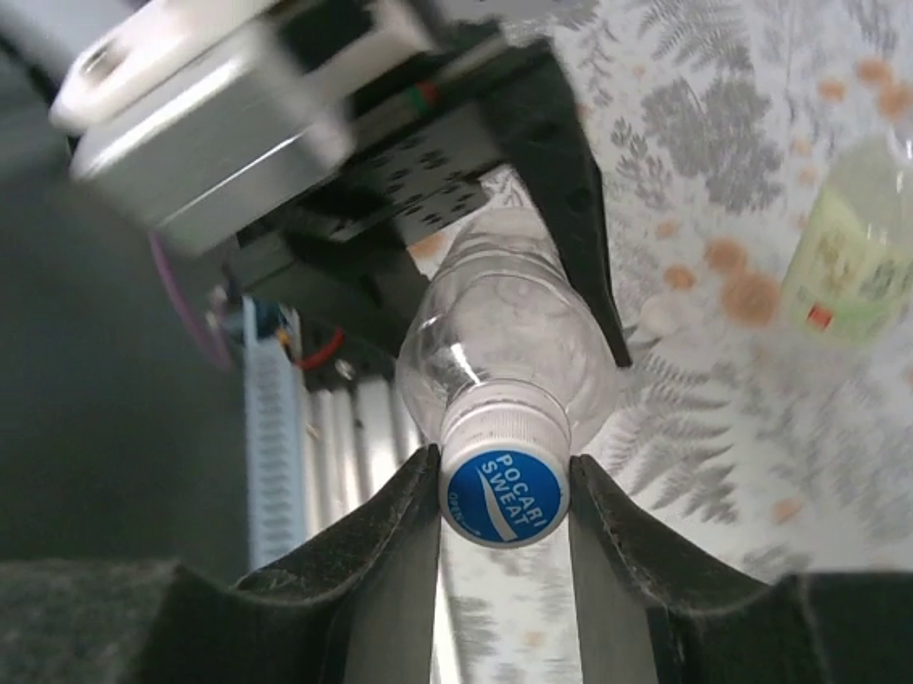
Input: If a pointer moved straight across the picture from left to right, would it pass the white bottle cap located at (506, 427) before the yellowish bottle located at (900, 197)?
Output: Yes.
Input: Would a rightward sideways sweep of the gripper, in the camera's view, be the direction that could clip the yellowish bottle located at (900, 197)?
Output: Yes.
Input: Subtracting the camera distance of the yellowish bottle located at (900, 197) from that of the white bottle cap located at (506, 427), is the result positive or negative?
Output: Negative.
